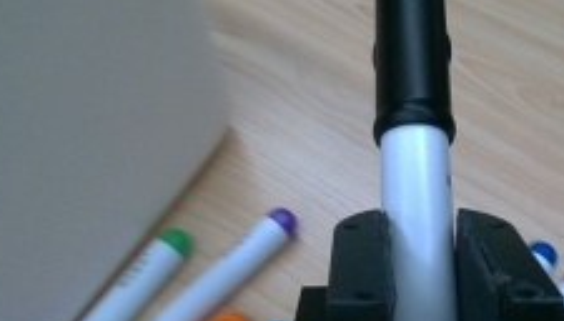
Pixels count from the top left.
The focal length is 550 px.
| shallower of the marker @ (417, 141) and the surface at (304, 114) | The marker @ (417, 141) |
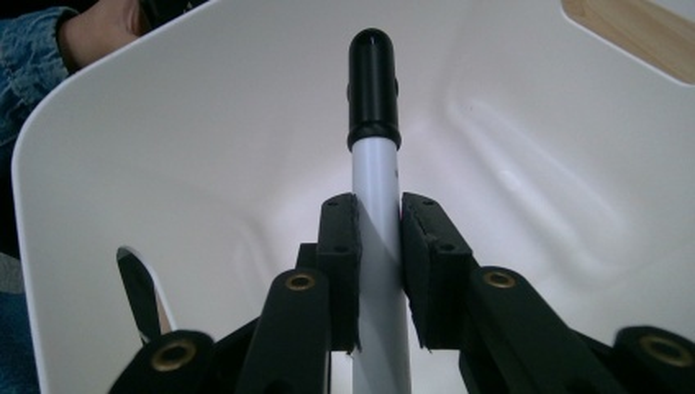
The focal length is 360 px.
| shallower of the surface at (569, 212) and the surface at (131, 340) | The surface at (131, 340) |
